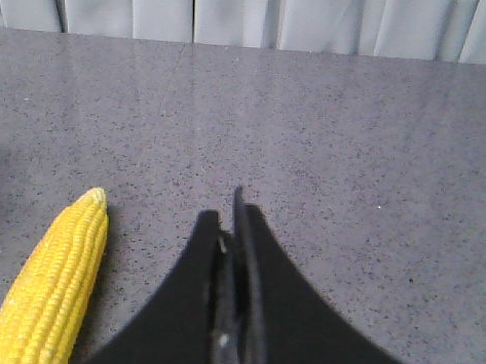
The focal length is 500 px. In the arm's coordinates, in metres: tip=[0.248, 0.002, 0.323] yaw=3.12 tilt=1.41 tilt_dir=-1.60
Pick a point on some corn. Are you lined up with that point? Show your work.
Corn: pixel (33, 330)
Spot straight below the gripper: below the picture
Error right in the picture ≈ -0.109 m
Error up in the picture ≈ 0.103 m
Picture right, in the arm's axes = (cos(yaw), sin(yaw)) = (cos(3.12), sin(3.12)) = (-1.000, 0.022)
Picture up, in the arm's axes = (-sin(yaw), cos(yaw)) = (-0.022, -1.000)
Move = error right × picture right + error up × picture up = -0.109 × (-1.000, 0.022) + 0.103 × (-0.022, -1.000) = (0.107, -0.105) m
Goal = tip + move = (0.248, 0.002) + (0.107, -0.105) = (0.355, -0.103) m
Distance to move = √(0.107² + (-0.105)²) = 0.150 m
Lined up (within 0.02 m)? 0.150 ≥ 0.02, so no
